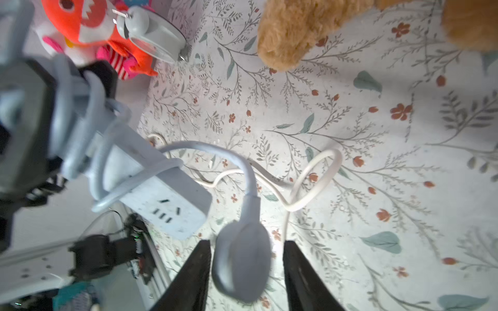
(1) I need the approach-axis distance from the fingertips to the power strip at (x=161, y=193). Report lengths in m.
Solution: around 0.046m
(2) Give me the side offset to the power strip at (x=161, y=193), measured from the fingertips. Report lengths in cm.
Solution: left: 6.8cm
